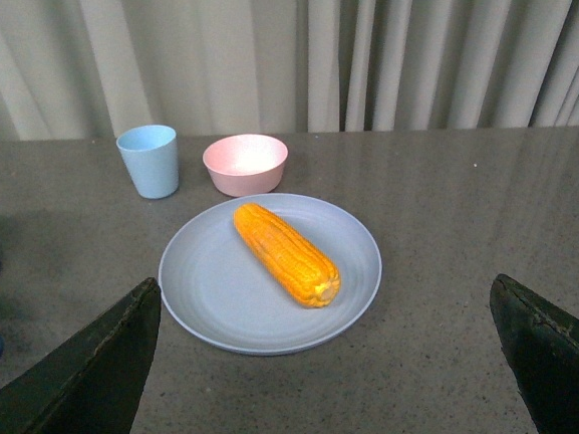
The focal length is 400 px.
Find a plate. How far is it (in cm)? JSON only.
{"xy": [221, 293], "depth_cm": 40.0}
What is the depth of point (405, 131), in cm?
74.4
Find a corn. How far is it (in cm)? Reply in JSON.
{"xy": [296, 263], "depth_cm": 37.8}
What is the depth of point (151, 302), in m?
0.09
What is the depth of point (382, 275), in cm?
42.6
